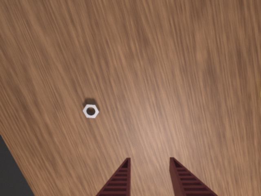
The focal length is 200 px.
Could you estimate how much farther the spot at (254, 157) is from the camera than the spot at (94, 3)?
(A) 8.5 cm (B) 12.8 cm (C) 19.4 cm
(A)
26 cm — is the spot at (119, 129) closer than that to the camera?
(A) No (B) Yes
(A)
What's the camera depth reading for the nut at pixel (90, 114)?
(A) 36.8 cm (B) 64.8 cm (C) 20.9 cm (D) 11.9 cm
(A)
